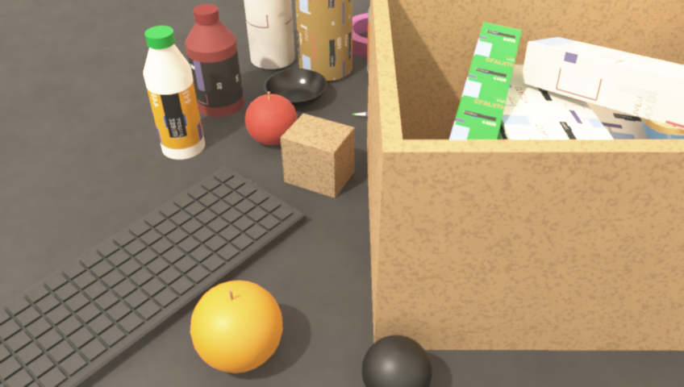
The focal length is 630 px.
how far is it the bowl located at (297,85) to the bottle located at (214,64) 0.138 metres.
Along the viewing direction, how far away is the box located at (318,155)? 0.678 metres.
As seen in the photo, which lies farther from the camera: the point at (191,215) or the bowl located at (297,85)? The bowl located at (297,85).
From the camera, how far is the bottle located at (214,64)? 0.781 metres.
